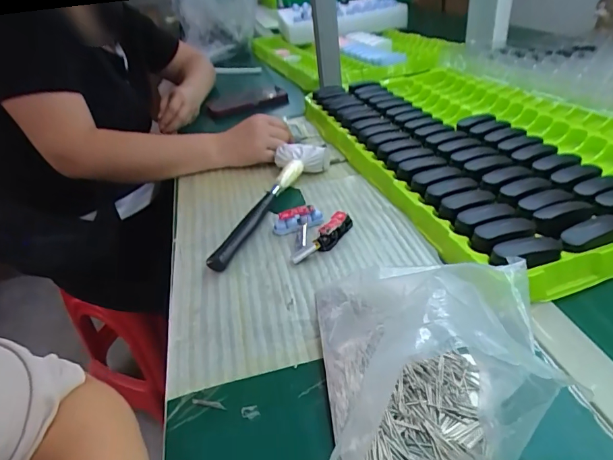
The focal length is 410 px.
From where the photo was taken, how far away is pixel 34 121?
1.939ft

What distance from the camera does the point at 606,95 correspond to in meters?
0.546

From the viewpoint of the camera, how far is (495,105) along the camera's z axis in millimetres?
709

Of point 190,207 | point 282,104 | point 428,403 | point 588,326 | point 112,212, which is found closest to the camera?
point 428,403

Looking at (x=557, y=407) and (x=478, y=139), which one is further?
(x=478, y=139)

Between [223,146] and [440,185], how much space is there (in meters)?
0.327

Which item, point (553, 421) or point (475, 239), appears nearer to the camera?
point (553, 421)

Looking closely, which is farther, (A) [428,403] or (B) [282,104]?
(B) [282,104]

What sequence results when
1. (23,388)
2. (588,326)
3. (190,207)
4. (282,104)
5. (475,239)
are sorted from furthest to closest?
(282,104)
(190,207)
(475,239)
(588,326)
(23,388)

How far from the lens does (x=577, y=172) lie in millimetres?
467

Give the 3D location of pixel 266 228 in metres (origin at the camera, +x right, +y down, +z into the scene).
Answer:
(-0.049, -0.001, 0.500)

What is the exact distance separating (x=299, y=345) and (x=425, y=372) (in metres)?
0.108

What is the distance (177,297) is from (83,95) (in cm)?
39.2

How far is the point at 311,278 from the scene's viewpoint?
0.421 metres

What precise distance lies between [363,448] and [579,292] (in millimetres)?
249

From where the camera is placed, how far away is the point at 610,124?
0.599m

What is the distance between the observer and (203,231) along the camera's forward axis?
1.659 ft

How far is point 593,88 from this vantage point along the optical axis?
57.3 centimetres

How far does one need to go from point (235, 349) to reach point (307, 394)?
0.081 m

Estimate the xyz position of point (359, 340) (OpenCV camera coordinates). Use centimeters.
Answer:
(4.2, 8.8, 32.7)

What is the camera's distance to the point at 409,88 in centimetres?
82.2

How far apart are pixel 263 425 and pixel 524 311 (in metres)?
0.211

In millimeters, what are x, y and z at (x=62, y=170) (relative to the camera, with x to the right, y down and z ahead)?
(-372, -90, 639)
